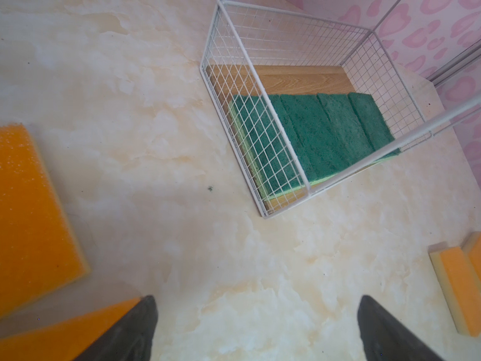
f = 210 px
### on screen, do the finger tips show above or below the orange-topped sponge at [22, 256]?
below

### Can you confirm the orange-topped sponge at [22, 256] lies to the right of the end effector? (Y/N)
N

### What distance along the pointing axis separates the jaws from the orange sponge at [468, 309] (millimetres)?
148 millimetres

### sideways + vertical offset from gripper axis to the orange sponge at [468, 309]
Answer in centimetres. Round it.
right: 34 centimetres and down: 22 centimetres

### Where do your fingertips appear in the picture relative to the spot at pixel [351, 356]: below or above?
above

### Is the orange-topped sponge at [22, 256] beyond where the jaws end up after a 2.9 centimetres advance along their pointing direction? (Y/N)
Y

